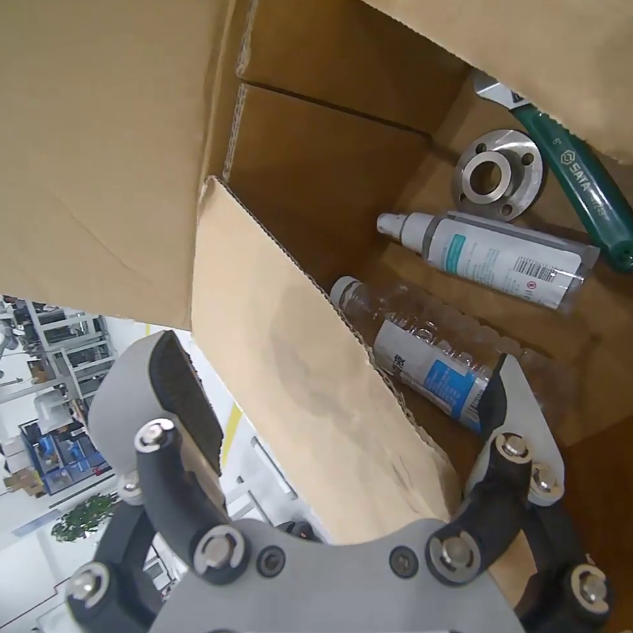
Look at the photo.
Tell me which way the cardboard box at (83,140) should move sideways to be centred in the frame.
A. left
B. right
B. right

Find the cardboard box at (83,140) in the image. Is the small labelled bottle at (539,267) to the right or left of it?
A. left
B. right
B. right

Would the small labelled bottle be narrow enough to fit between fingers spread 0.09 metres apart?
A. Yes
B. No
A. Yes

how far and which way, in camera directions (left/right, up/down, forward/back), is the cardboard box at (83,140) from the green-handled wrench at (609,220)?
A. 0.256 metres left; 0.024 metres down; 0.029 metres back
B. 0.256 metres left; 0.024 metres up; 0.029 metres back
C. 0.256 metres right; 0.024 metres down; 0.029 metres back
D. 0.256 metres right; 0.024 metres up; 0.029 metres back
B. 0.256 metres left; 0.024 metres up; 0.029 metres back

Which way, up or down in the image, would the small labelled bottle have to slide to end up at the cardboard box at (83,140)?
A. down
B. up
B. up

